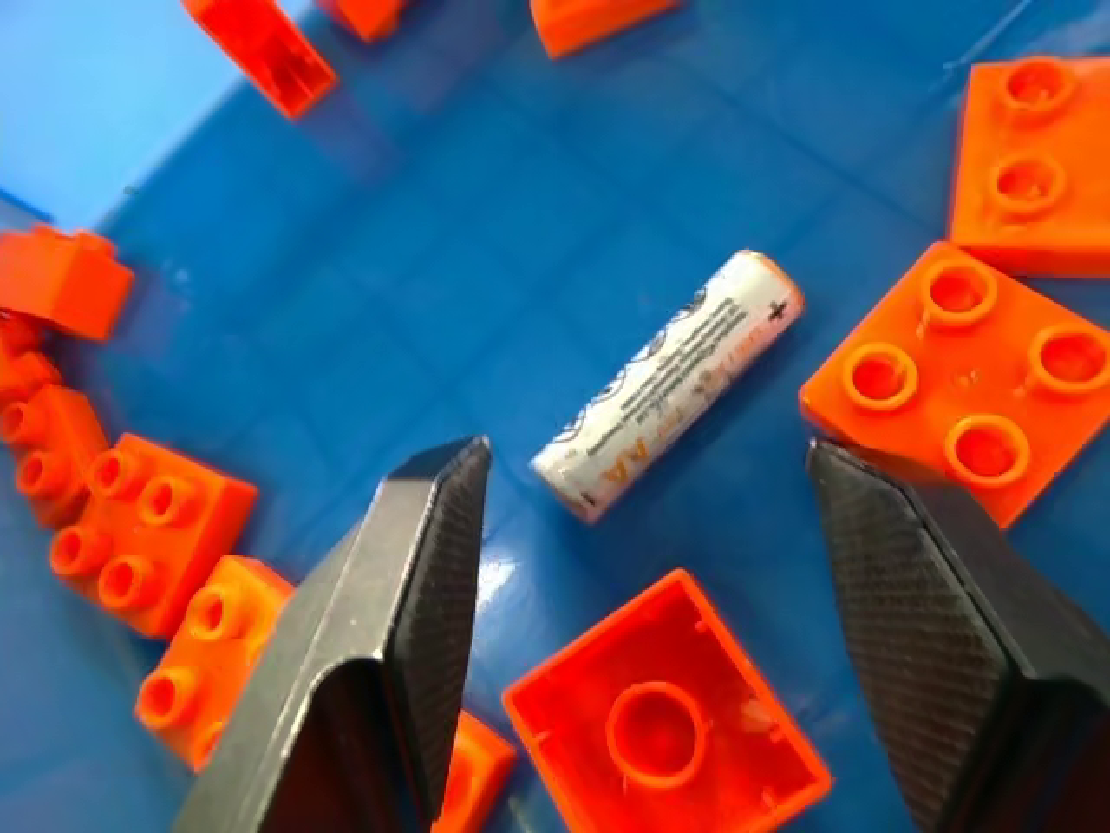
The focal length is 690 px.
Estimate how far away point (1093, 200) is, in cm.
10.5
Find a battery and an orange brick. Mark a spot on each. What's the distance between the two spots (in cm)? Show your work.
Battery: pixel (750, 302), depth ≈ 11.4 cm
Orange brick: pixel (968, 377), depth ≈ 10.2 cm
Difference in the image plane ≈ 3.2 cm
Depth difference = 11.4 − 10.2 = 1.2 cm
Distance = √(difference in the image plane² + depth difference²) = √(3.2² + 1.2²) = 3.4 cm
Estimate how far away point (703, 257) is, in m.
0.135
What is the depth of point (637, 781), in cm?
9.1
